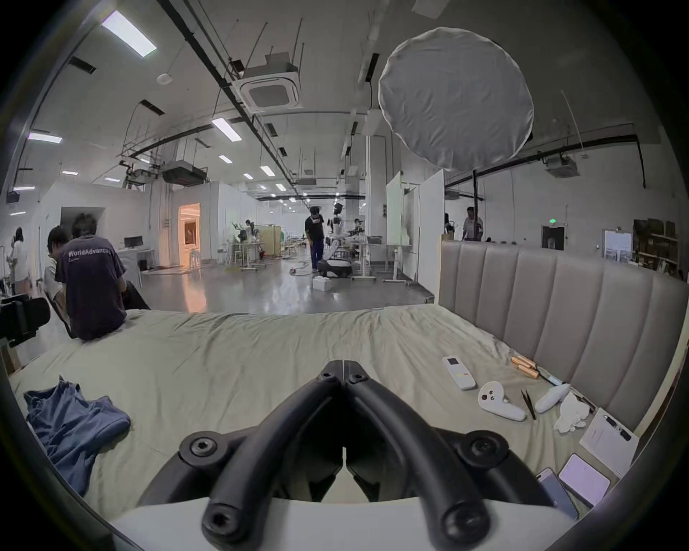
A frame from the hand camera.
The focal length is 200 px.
distance from camera to pixel x=240, y=295?
A: 2.85 metres B: 1.42 metres C: 5.74 metres
A: 2.85 metres
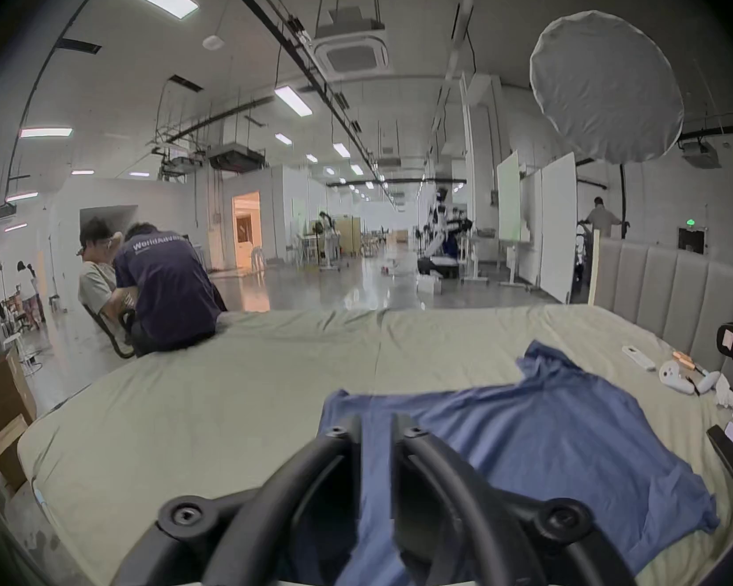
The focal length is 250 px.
distance from camera to pixel x=233, y=263?
A: 3.99 metres B: 6.75 metres
B: 6.75 metres
